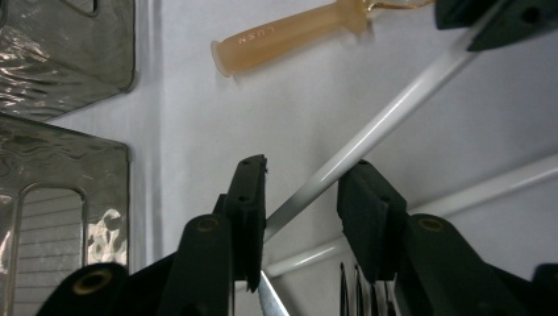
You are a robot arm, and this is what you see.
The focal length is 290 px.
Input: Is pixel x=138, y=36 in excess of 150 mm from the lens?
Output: yes
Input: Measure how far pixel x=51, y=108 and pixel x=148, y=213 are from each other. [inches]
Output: 4.6 in
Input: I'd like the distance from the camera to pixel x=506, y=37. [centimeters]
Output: 6.2 cm
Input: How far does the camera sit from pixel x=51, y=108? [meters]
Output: 0.210 m
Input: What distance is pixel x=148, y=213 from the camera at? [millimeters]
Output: 177 mm
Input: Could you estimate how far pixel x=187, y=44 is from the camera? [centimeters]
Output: 18.6 cm
